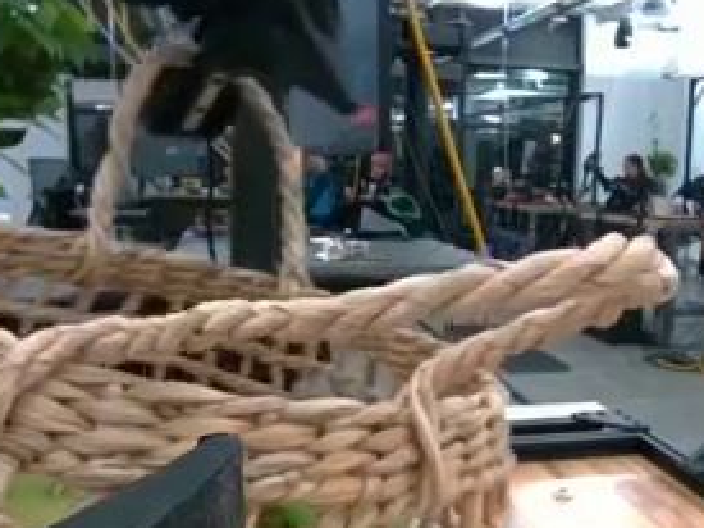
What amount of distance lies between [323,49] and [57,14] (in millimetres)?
235

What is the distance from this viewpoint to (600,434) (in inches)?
31.84

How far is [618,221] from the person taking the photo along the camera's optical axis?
5322 mm

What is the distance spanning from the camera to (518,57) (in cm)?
565.8

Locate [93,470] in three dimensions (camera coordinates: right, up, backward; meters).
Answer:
(-0.066, -0.053, -0.218)

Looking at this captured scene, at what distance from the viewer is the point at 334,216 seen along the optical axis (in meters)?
1.55

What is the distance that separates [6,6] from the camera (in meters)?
0.55

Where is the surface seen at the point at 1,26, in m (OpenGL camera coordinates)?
(-0.211, 0.143, -0.541)

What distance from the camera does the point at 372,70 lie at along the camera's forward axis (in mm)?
1062

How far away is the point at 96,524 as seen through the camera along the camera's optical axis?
0.08 m

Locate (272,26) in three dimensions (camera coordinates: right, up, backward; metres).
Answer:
(-0.039, 0.120, -0.440)

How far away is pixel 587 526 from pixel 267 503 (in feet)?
1.60

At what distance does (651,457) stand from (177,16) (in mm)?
579

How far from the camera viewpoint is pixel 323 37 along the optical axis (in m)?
0.44

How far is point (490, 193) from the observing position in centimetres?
568.9
